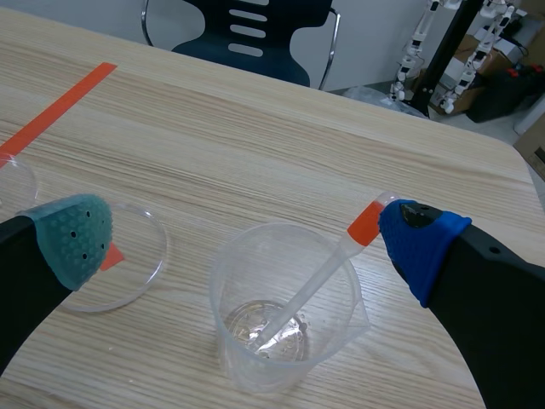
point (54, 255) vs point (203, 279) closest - Point (54, 255)
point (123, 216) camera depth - 11 inches
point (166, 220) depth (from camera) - 11 inches
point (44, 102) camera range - 14 inches
